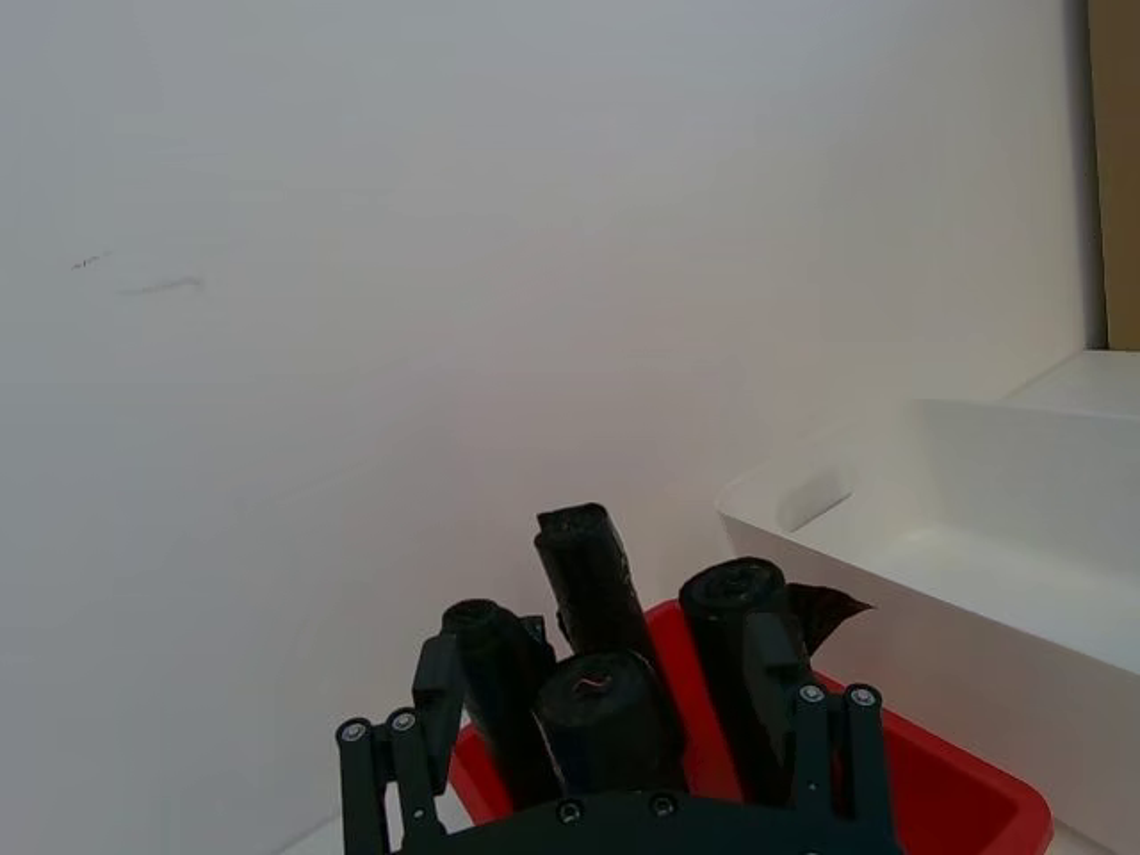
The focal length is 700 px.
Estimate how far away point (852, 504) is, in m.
0.528
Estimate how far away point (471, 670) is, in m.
0.321
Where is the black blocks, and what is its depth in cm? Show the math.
Location: (608, 588)
Edges: (556, 603), (631, 579)
Span in the image = √((631 - 556)² + (603 - 579)²) = 79 px
True span ≈ 4.3 cm
Depth = focal length · true span / span in the image = 700 · 4.3 / 79 = 38.1 cm
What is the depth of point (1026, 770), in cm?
31.8
